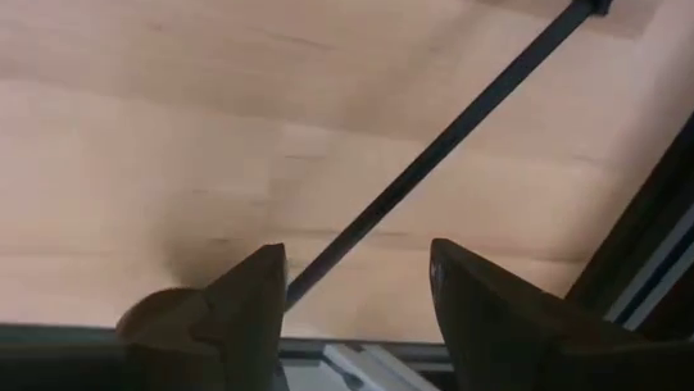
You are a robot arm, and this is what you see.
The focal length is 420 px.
1. Which one is closer to the lens, the point at column 562, row 308 or the point at column 430, row 172, in this image? Answer in JSON.
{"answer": "point at column 562, row 308"}
2. Estimate depth: the point at column 130, row 77. Answer in centimetres. A rough figure will do. Answer in JSON.
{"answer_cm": 12}
3. Which sits further from the lens, the point at column 340, row 77 or the point at column 621, row 104? Answer in JSON.
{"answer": "point at column 621, row 104"}
4. Identify the one closer to the camera: the point at column 100, row 59 or the point at column 393, row 235. Answer in JSON.
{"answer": "point at column 100, row 59"}
5. The point at column 393, row 235 from the point at column 430, row 172, distance? Answer in centimetres. A rough figure will do. Answer in JSON.
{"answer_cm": 3}
